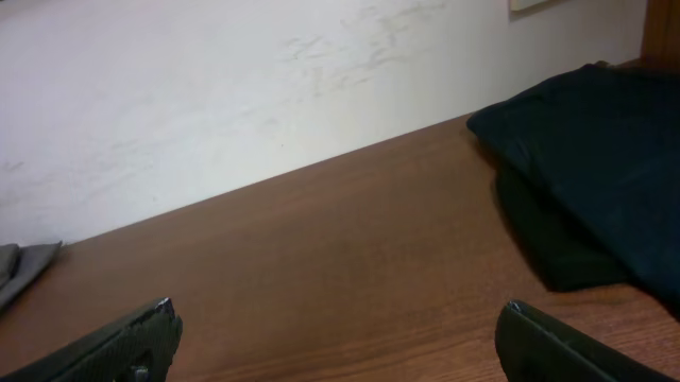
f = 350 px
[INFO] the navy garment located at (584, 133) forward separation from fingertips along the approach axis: 12 in
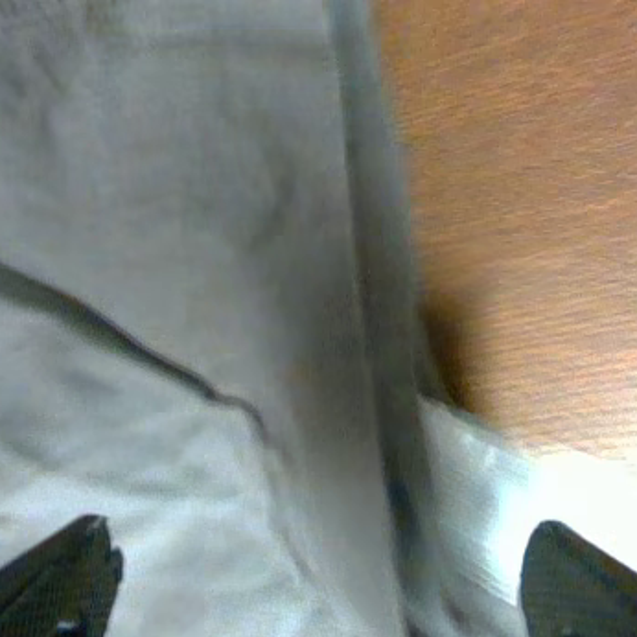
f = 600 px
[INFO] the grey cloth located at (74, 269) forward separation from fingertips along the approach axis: 4 in
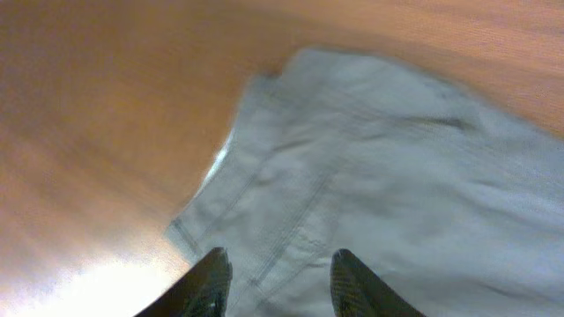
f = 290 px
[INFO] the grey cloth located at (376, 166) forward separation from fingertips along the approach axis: 6 in
